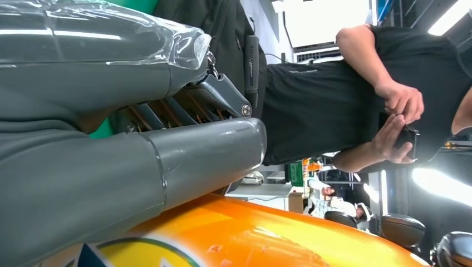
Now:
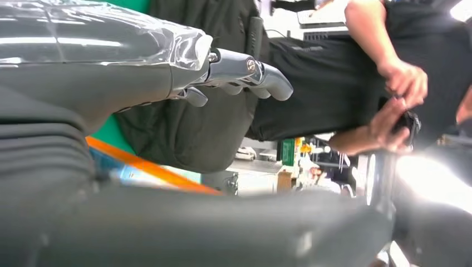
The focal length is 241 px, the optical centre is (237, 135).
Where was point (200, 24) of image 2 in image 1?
hidden
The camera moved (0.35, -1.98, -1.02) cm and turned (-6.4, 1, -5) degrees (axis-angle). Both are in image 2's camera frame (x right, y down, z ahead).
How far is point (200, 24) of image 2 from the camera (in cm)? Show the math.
Same point in image 1: hidden, so can't triangulate
Estimated depth ≈ 38.3 cm
